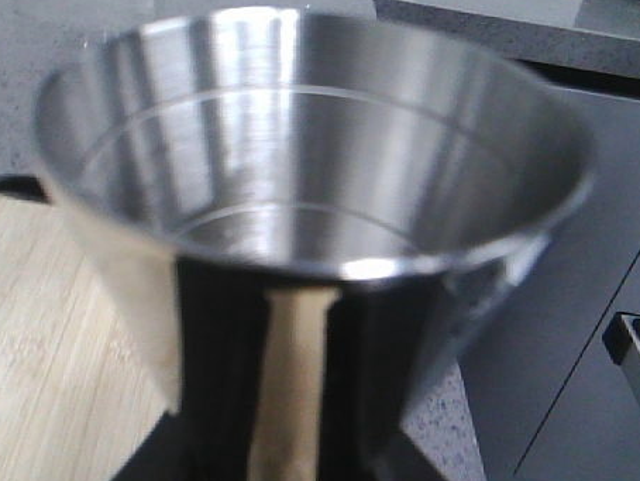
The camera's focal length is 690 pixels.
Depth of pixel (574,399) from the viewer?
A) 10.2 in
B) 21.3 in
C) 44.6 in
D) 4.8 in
C)
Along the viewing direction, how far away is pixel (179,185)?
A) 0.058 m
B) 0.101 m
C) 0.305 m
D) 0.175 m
B)
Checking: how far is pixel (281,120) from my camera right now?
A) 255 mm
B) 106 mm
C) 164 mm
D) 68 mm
B)
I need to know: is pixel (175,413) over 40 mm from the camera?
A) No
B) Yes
B)
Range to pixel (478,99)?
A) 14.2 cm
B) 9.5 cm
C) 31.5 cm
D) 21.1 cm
B)
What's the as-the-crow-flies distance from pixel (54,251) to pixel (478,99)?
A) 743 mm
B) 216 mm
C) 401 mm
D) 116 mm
B)
